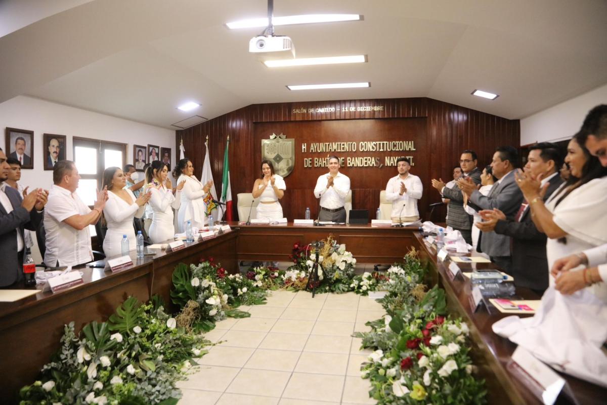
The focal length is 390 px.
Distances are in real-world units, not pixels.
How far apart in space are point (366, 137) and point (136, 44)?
4661mm

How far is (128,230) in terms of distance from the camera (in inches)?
137

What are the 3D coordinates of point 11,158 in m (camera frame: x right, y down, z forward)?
(-2.83, -0.42, 3.76)

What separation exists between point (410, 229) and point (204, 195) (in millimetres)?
2842

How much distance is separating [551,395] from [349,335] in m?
2.52

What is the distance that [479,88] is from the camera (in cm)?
567

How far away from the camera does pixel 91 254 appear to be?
3207 millimetres

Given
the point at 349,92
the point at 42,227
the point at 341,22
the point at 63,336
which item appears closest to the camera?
the point at 63,336

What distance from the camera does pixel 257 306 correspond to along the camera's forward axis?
4.31 metres

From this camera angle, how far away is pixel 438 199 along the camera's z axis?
721 cm

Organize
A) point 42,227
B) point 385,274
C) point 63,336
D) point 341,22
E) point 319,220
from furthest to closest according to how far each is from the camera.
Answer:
point 319,220 → point 385,274 → point 341,22 → point 42,227 → point 63,336

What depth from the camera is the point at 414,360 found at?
2.14 metres

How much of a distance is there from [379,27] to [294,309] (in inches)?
125

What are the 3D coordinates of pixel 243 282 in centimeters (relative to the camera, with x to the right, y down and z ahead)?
(-73, 97, 470)

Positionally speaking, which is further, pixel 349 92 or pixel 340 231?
pixel 349 92

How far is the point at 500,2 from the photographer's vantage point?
119 inches

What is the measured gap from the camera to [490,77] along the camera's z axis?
5.10 meters

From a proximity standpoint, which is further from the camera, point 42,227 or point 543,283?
point 42,227

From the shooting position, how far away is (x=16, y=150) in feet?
14.6

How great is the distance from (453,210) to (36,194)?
3.88 meters

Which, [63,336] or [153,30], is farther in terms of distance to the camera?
[153,30]

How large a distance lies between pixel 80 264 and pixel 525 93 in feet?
18.4

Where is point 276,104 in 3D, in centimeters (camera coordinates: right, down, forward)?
(-52, -193, 764)
